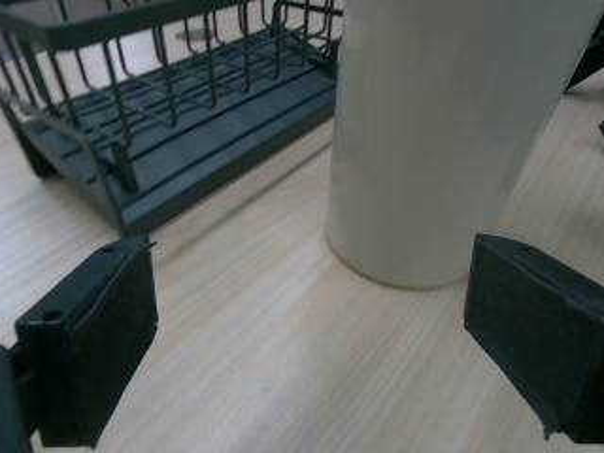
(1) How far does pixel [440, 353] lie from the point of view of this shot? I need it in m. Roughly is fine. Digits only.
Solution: 0.17
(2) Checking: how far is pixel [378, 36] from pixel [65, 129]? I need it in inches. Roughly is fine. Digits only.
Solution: 6
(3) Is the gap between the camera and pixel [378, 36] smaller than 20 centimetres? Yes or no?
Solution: Yes
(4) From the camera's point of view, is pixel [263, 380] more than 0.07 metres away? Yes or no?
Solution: Yes
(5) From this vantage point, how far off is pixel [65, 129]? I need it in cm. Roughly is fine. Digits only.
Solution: 18
